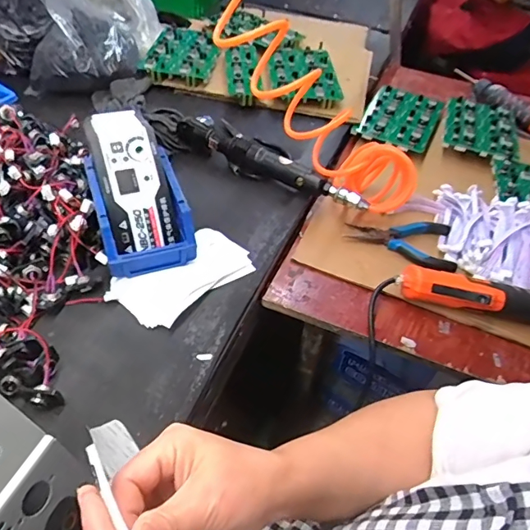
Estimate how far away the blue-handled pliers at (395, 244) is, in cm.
65.4
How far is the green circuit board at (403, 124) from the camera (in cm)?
89.0
